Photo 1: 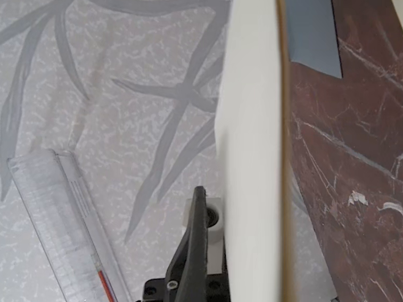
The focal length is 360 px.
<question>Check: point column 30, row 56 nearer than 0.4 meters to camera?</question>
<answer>No.</answer>
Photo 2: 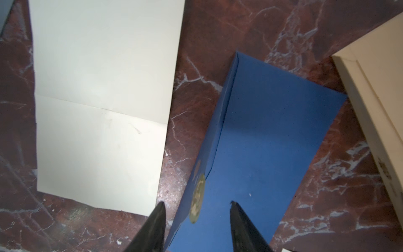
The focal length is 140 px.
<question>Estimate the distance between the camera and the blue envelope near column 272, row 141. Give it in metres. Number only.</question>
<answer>0.144</answer>
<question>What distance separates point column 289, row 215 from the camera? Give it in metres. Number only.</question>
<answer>0.156</answer>
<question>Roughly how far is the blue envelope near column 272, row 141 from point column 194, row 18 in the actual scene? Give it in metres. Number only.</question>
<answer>0.134</answer>
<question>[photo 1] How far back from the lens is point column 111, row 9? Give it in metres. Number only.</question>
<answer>0.633</answer>
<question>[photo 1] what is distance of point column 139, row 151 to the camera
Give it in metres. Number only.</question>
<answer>0.635</answer>
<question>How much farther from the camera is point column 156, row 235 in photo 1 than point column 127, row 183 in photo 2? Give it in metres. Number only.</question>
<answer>0.476</answer>
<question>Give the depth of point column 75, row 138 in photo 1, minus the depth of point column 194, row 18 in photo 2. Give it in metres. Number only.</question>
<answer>0.501</answer>
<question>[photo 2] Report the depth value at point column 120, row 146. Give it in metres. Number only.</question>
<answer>0.153</answer>
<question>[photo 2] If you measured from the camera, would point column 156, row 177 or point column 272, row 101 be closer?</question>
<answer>point column 272, row 101</answer>
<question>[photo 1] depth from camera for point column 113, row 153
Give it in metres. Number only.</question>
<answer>0.634</answer>
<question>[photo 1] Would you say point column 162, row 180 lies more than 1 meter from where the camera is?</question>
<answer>No.</answer>
